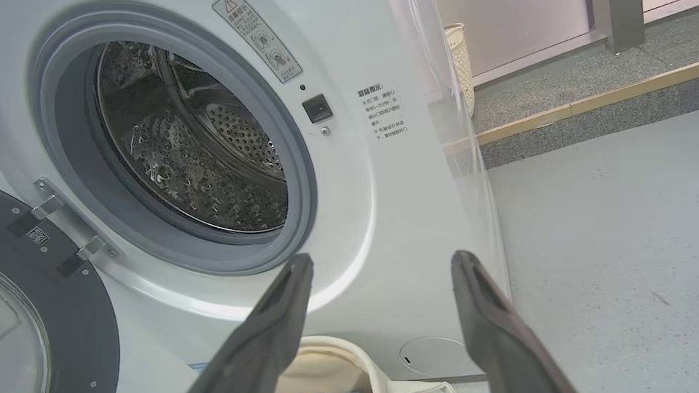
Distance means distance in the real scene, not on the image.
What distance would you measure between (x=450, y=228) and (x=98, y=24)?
0.379 metres

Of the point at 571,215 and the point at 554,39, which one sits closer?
the point at 571,215

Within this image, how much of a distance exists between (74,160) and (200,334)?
12.83 inches

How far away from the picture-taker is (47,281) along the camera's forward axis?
44.9cm

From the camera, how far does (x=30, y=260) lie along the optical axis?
439 mm

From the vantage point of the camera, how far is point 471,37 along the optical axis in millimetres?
1119

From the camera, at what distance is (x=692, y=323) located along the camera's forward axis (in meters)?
0.432

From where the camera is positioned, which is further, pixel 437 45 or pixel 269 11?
pixel 437 45

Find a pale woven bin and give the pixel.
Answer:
(459, 47)

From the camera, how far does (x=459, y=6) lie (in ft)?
3.562

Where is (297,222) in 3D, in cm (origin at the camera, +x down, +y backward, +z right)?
(3.1, -42.3, -6.1)

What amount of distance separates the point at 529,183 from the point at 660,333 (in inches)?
17.70

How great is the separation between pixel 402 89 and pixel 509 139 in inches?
27.79

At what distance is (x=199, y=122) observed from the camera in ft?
2.519

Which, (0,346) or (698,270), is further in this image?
(698,270)

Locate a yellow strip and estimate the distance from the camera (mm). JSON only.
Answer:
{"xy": [642, 88], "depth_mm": 756}

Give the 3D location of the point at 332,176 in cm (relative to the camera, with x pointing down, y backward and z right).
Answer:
(-2.1, -37.8, -1.8)

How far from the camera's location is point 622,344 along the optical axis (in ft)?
1.503

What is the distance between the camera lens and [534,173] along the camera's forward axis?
2.809 ft
